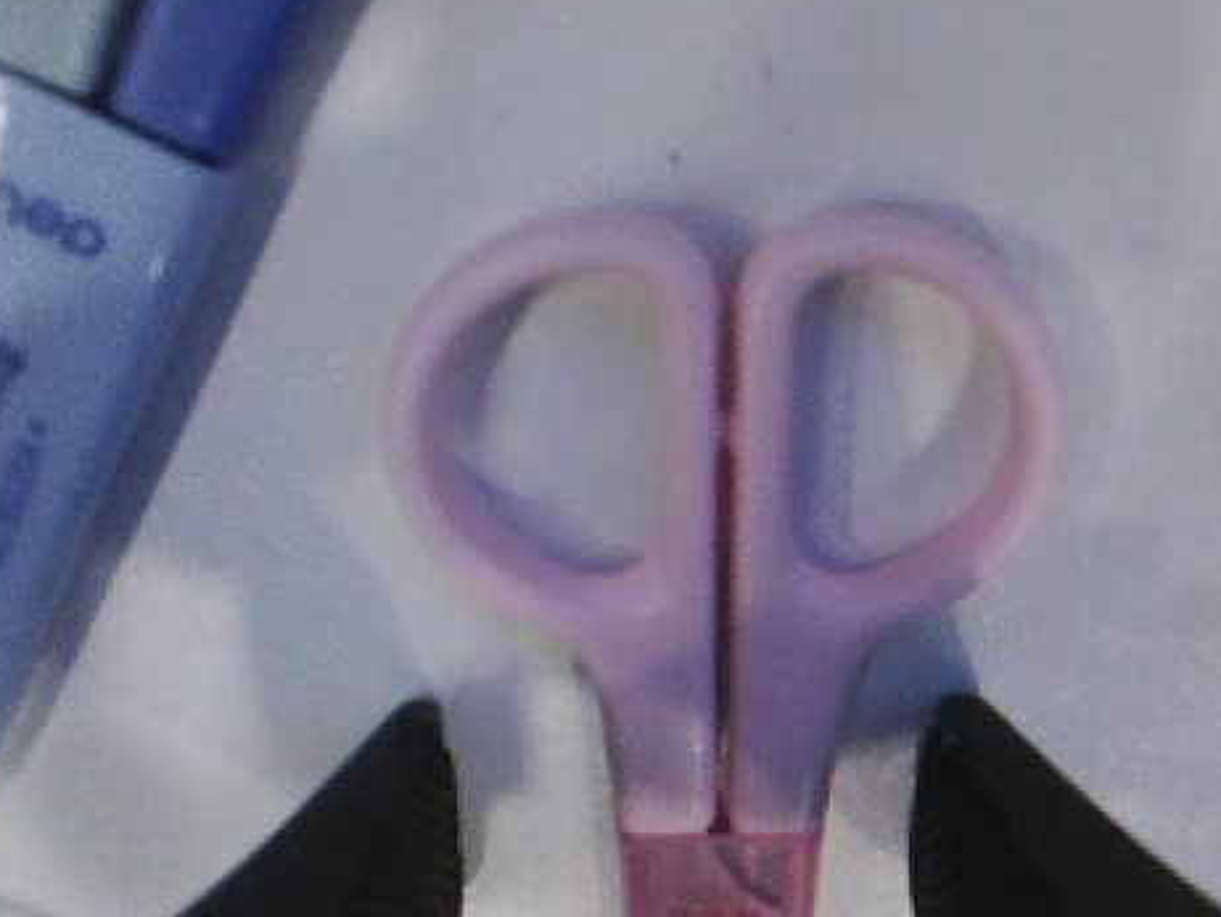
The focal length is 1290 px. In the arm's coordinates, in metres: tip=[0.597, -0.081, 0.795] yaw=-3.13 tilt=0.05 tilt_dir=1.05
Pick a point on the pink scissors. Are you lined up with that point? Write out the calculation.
Pink scissors: pixel (728, 543)
Spot straight below the gripper: (680, 738)
Offset right in the picture ≈ 0.003 m
Offset up in the picture ≈ 0.022 m
Picture right, in the arm's axes = (cos(yaw), sin(yaw)) = (cos(-3.13), sin(-3.13)) = (-1.000, -0.012)
Picture up, in the arm's axes = (-sin(yaw), cos(yaw)) = (0.012, -1.000)
Move = offset right × picture right + offset up × picture up = 0.003 × (-1.000, -0.012) + 0.022 × (0.012, -1.000) = (-0.003, -0.022) m
Target = tip + move = (0.597, -0.081) + (-0.003, -0.022) = (0.594, -0.103) m
Length of the move = √((-0.003)² + (-0.022)²) = 0.022 m
Lined up (within 0.02 m)? 0.022 ≥ 0.02, so no
